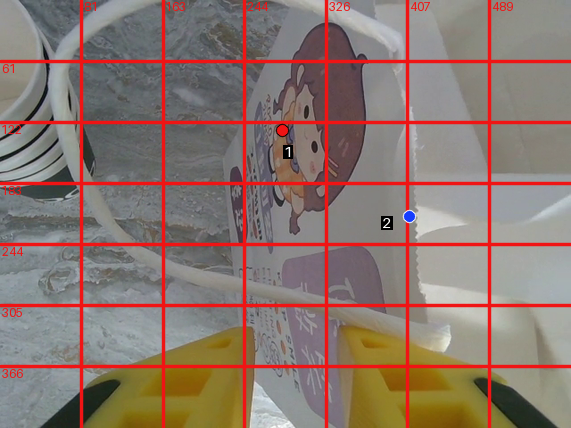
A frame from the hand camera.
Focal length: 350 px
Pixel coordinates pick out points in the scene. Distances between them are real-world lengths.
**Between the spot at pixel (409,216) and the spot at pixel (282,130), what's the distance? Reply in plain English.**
Straight-line distance, the spot at pixel (409,216) to the spot at pixel (282,130): 4.1 in.

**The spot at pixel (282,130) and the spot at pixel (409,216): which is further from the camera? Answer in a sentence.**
When the spot at pixel (282,130) and the spot at pixel (409,216) are compared by camera distance, the farther is the spot at pixel (282,130).

